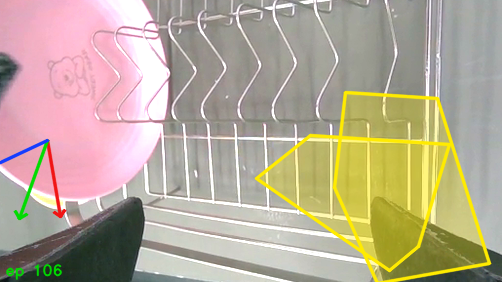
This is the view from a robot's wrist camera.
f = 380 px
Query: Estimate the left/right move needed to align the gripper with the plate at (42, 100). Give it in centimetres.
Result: left: 17.2 cm
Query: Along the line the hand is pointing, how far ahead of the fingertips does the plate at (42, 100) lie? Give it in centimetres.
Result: approximately 14.4 cm
